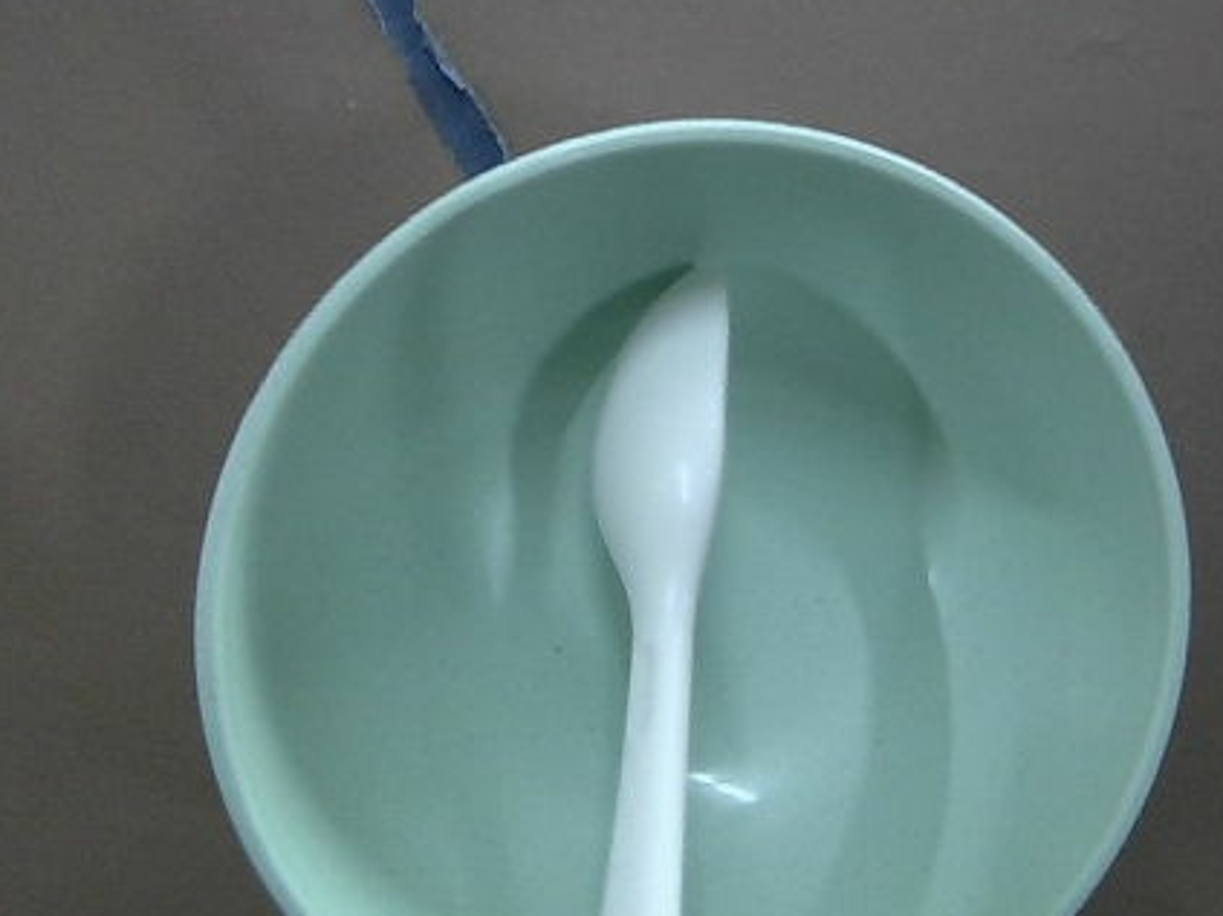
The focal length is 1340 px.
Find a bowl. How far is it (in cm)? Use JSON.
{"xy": [946, 596], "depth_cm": 23.0}
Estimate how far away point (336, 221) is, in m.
0.225
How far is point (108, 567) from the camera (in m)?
0.222
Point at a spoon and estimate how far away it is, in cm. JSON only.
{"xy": [666, 405], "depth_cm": 21.3}
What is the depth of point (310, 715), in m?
0.189
